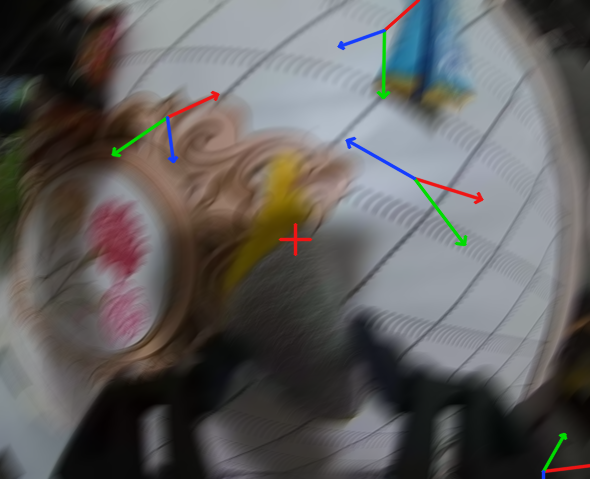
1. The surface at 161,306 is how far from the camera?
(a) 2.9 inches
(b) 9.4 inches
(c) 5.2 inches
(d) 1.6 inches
c
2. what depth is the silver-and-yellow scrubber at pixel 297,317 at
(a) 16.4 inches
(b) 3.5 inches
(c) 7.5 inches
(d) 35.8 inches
b
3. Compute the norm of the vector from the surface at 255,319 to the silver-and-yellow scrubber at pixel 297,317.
0.7 inches
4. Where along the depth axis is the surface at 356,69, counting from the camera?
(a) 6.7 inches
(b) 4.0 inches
b
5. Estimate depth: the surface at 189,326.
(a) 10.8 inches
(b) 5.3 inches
b
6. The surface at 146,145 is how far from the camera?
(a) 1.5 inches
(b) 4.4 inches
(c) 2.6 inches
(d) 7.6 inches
b
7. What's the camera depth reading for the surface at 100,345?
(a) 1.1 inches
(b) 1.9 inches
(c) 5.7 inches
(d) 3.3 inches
c
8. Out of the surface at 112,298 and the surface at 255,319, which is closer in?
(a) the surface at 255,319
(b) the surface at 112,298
a
